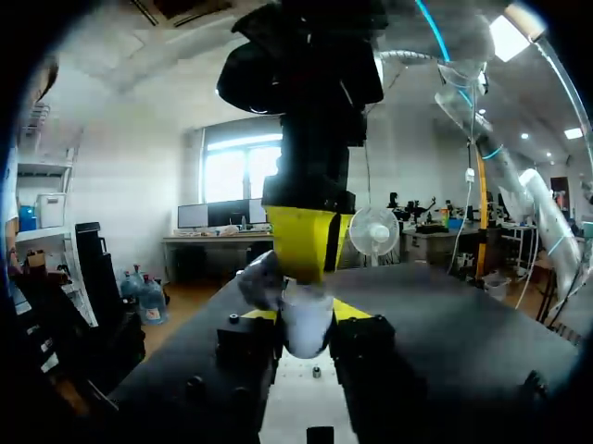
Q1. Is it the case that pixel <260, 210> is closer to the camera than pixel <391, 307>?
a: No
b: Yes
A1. a: No

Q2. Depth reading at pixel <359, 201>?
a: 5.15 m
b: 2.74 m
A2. b: 2.74 m

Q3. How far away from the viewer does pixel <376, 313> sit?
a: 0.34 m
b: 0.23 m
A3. a: 0.34 m

